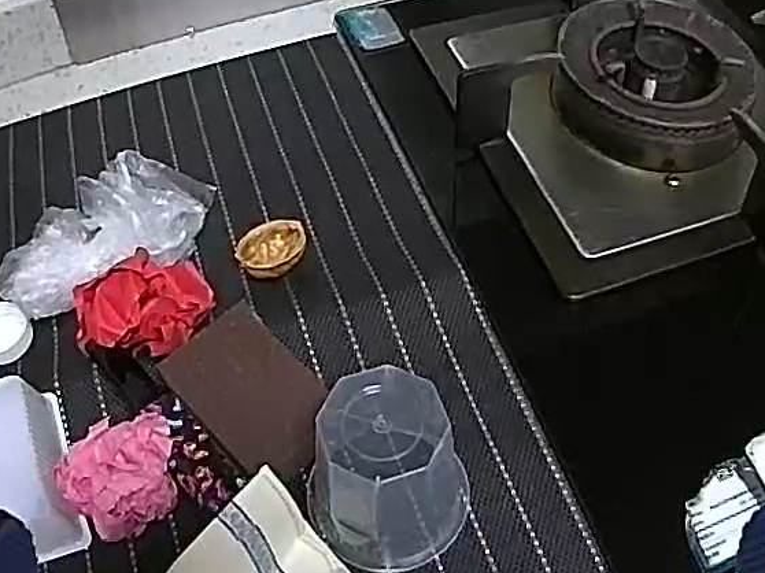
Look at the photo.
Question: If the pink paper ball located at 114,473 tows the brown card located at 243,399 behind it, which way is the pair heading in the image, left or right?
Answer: left

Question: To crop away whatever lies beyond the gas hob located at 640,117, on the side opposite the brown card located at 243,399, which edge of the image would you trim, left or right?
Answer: right

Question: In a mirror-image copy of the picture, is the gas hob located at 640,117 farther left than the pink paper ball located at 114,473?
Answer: yes

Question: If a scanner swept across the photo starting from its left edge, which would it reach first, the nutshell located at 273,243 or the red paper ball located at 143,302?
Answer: the red paper ball

